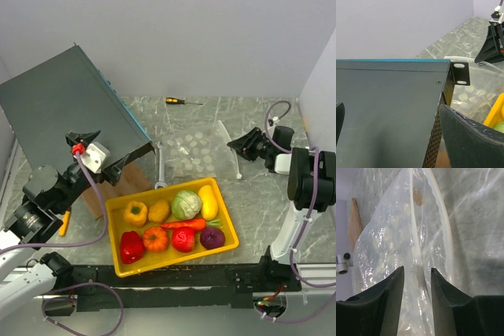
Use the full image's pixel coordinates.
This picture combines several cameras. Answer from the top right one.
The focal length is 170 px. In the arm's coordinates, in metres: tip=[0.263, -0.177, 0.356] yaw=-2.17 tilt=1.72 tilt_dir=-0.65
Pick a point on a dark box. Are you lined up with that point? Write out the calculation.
Dark box: pixel (351, 91)
Spot straight below the gripper: (399, 122)
Offset right in the image ≈ -0.065 m
Offset up in the image ≈ 0.060 m
Image right, in the arm's axes = (cos(yaw), sin(yaw)) = (cos(-2.17), sin(-2.17)) = (-0.564, -0.826)
Image up, in the arm's axes = (-sin(yaw), cos(yaw)) = (0.826, -0.564)
Move = offset right × image right + offset up × image up = -0.065 × (-0.564, -0.826) + 0.060 × (0.826, -0.564) = (0.086, 0.020) m
Goal = tip + move = (0.263, -0.177) + (0.086, 0.020) = (0.349, -0.157) m
Distance to move = √(0.086² + 0.020²) = 0.088 m
Lined up (within 0.02 m)? 0.088 ≥ 0.02, so no
